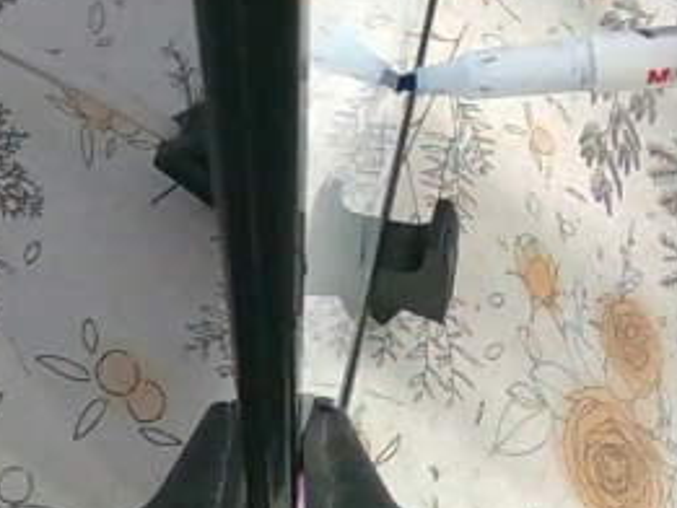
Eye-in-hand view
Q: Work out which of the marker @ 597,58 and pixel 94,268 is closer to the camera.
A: marker @ 597,58
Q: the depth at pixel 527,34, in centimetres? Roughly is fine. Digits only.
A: 35
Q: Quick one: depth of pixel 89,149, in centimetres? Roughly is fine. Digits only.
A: 23
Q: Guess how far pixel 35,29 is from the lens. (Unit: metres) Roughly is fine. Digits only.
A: 0.23
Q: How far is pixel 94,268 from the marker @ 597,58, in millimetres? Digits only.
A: 104
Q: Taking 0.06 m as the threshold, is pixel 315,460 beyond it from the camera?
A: yes
